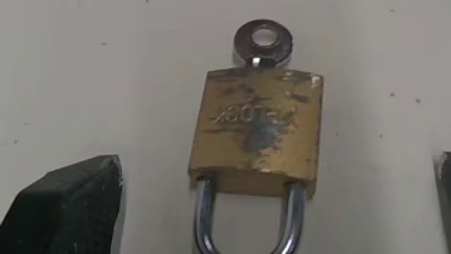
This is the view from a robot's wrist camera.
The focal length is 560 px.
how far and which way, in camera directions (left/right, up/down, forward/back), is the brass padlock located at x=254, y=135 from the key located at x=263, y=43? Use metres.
0.002 to the left, 0.019 down and 0.017 back

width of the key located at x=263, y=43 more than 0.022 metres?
No.

